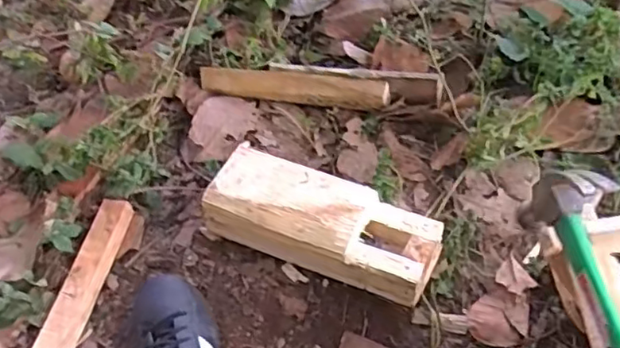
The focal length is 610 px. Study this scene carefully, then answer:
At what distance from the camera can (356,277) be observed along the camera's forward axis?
0.66 meters

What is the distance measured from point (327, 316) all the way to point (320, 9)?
1.547 ft

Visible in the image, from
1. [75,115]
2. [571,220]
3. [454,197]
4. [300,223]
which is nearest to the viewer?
[571,220]

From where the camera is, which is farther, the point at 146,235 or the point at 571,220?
the point at 146,235

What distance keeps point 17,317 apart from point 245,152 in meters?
0.32

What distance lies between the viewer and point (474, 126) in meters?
0.74

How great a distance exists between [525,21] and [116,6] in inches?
24.61

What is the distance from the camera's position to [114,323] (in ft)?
2.31

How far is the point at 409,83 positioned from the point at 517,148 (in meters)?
0.16

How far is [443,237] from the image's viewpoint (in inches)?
27.95

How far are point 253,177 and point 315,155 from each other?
0.12m

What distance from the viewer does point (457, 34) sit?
2.849 feet

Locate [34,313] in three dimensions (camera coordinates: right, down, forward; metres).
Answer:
(-0.308, 0.156, 0.681)

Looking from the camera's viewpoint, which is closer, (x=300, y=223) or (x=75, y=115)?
(x=300, y=223)

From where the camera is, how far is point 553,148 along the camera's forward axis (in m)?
0.76

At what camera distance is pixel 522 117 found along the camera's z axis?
0.75 meters

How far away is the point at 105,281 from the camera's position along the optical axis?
0.72 m

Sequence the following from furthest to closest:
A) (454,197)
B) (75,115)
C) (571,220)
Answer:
(75,115) > (454,197) > (571,220)

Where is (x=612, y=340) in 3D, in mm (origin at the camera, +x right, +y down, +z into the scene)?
(192, 106, 386)

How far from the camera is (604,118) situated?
0.77 m

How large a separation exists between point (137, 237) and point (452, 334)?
397 millimetres

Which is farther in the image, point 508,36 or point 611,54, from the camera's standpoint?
point 508,36

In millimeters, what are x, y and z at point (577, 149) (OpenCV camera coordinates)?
(332, -30, 756)
